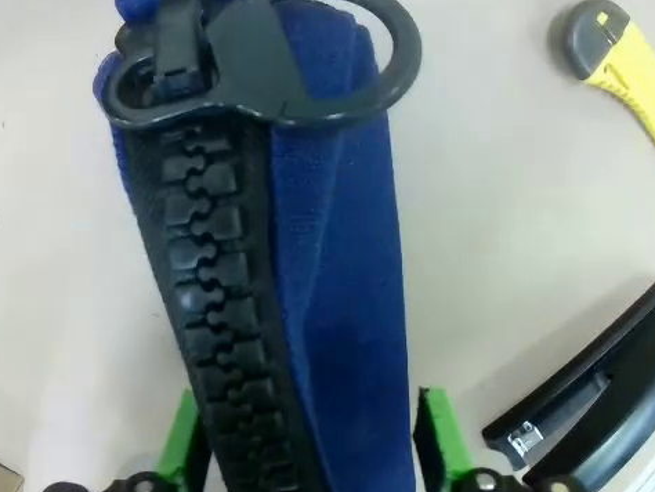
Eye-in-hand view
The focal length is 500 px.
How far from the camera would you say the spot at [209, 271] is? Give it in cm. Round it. Looking through the camera, the spot at [209, 271] is about 9 cm away.
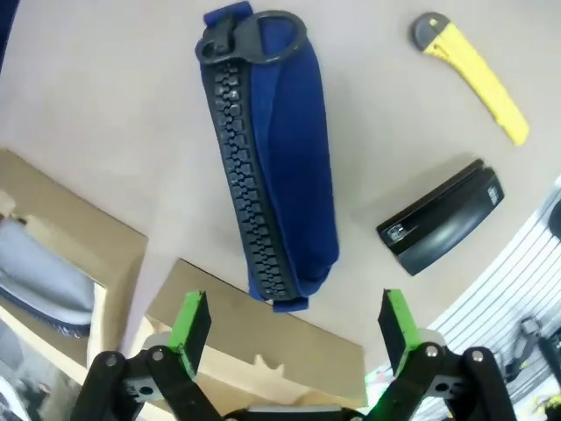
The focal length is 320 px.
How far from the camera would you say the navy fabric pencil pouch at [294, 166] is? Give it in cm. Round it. Looking through the camera, the navy fabric pencil pouch at [294, 166] is about 21 cm away.
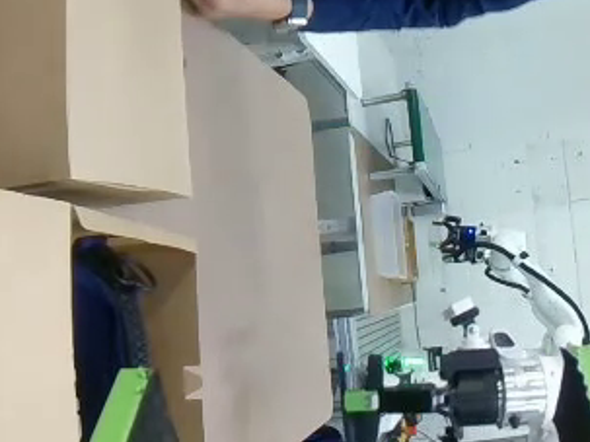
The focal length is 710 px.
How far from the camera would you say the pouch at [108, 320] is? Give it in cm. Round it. Looking through the camera, the pouch at [108, 320] is about 46 cm away.
